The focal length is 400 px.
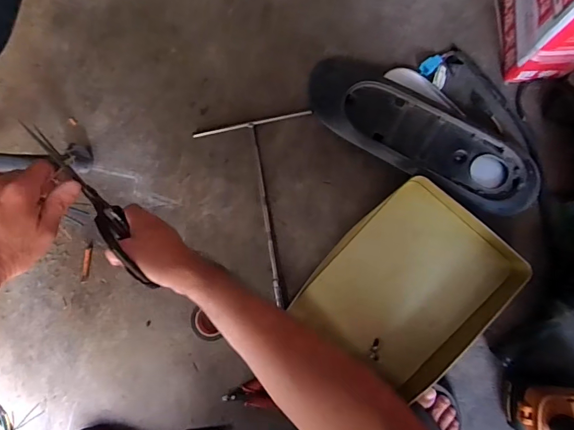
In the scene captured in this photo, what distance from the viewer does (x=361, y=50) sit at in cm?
65.7

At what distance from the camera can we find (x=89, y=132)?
691 mm

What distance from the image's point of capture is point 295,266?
24.83 inches

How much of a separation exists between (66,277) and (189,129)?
1.092ft

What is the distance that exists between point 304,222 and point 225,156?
0.558 ft

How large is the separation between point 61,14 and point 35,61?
0.095 m

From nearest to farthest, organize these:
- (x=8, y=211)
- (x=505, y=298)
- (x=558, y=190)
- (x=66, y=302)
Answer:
(x=8, y=211), (x=505, y=298), (x=558, y=190), (x=66, y=302)

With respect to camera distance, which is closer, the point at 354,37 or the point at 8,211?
the point at 8,211

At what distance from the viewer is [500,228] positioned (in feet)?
1.954

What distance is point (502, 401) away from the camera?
583 mm

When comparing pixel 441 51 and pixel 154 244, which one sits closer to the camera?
pixel 154 244

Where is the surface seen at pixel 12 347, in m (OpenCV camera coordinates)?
(-0.484, 0.234, 0.681)

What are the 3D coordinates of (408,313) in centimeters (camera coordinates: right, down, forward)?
(19.0, 15.5, 62.8)

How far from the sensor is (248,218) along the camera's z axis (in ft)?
2.116

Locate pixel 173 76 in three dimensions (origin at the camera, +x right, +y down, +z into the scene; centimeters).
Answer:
(-19.3, -23.4, 67.9)

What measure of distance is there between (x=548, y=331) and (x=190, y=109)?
64.9cm

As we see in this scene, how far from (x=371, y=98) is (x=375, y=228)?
20.3 cm

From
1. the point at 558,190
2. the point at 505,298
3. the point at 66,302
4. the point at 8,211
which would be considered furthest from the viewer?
the point at 66,302

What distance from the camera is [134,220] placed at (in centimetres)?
43.8

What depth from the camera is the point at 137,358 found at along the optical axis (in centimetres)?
65.8

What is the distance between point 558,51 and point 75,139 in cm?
73.9

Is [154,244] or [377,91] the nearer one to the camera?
[154,244]

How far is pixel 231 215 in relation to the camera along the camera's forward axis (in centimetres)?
65.1
